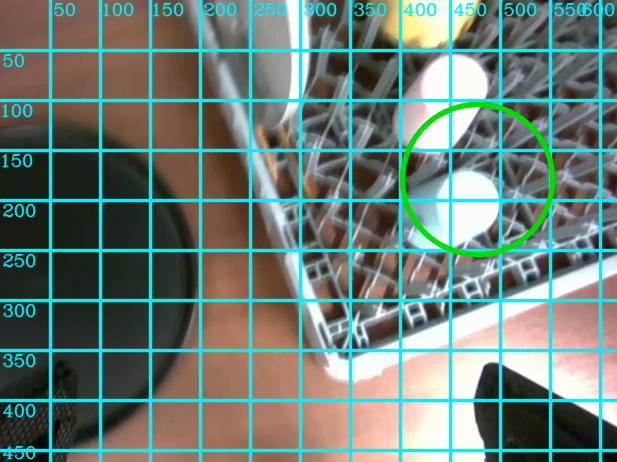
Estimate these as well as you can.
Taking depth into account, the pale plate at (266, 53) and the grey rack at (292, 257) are 20.3cm apart.
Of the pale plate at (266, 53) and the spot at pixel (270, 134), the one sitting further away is the spot at pixel (270, 134).
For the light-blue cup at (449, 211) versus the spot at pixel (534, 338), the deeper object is the spot at pixel (534, 338).
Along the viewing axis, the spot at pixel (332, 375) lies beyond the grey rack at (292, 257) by 6.7cm.
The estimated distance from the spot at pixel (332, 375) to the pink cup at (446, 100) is 28.8cm.
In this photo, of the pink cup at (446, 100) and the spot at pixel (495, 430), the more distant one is the pink cup at (446, 100).
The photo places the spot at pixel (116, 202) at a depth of 46.2cm.
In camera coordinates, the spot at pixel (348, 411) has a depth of 45.2cm.
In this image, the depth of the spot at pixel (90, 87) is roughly 48.5cm.
